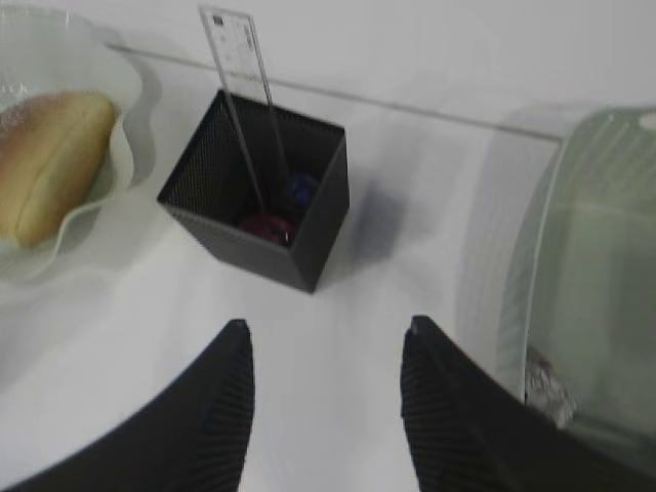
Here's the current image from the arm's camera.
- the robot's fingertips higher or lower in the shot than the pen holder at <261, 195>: Lower
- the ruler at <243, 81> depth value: 0.256 m
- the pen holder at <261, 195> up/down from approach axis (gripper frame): 0.049 m down
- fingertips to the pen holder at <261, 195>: 0.230 m
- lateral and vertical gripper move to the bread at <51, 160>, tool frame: 0.167 m to the left, then 0.021 m down
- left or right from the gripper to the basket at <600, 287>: Right
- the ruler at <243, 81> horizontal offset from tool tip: 0.038 m to the left
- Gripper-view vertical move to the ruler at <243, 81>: Up
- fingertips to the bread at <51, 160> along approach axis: 0.211 m
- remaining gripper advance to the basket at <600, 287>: 0.174 m
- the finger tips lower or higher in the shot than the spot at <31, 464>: Higher
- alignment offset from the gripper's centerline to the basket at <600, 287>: 0.179 m to the right, then 0.096 m down
